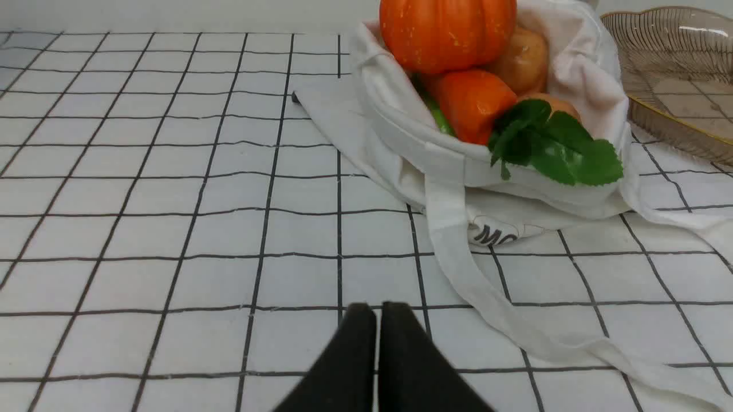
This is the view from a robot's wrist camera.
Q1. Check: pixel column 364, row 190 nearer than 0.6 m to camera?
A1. yep

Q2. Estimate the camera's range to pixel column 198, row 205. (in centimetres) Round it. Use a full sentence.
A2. In this image, the depth of pixel column 198, row 205 is roughly 35 cm.

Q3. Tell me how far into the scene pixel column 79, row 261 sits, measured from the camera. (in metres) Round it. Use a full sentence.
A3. Relative to the camera, pixel column 79, row 261 sits at a depth of 0.31 m.

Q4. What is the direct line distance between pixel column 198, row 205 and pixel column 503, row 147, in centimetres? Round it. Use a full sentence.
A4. The real-world distance between pixel column 198, row 205 and pixel column 503, row 147 is approximately 20 cm.

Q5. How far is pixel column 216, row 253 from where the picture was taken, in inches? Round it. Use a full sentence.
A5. Relative to the camera, pixel column 216, row 253 sits at a depth of 12 in.

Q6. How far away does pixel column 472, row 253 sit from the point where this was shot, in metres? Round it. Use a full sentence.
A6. From the viewpoint of this photo, pixel column 472, row 253 is 0.32 m away.

